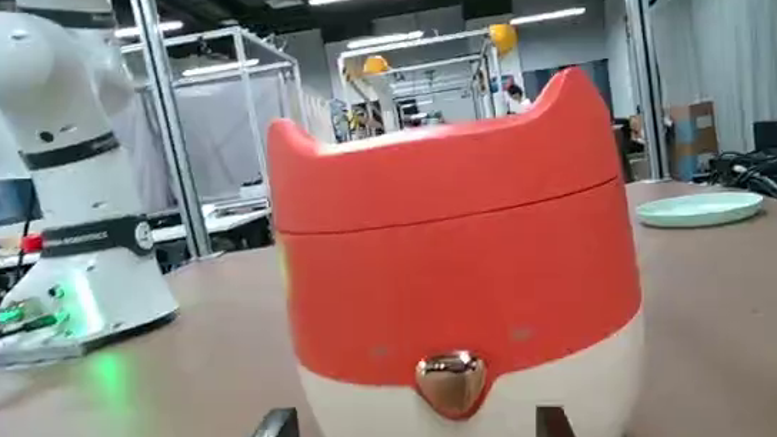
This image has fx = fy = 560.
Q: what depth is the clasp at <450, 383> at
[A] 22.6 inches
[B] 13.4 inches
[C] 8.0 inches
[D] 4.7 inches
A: [C] 8.0 inches
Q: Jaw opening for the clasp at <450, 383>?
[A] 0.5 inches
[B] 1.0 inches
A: [B] 1.0 inches
